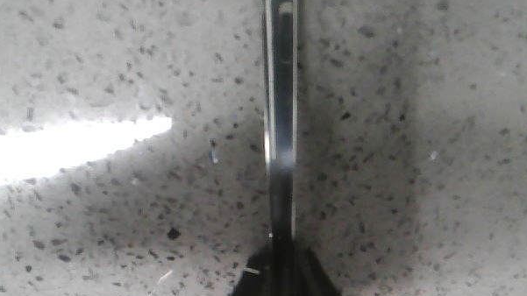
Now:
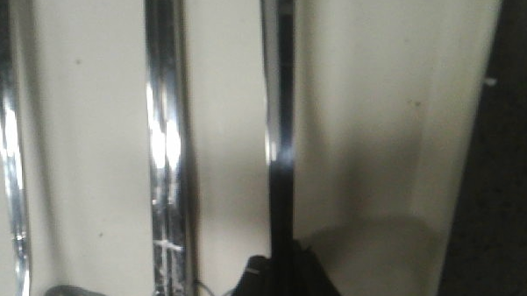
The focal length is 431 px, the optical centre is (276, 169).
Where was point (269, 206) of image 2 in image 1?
moved
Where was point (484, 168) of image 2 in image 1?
out of view
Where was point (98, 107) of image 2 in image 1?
out of view
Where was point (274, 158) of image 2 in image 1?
moved
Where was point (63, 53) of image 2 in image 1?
out of view
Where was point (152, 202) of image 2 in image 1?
out of view
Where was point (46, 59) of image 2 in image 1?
out of view
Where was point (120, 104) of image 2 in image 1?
out of view
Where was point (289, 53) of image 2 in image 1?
moved
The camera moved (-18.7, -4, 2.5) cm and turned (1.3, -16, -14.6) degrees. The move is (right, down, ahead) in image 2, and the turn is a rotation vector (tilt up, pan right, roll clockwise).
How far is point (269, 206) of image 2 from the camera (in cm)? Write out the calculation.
Same point in image 1: it moved, so can't triangulate
Depth by eye ~ 12.3 cm
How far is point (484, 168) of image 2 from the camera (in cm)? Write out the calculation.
Same point in image 1: out of view, so can't triangulate
Depth by eye ~ 11.1 cm
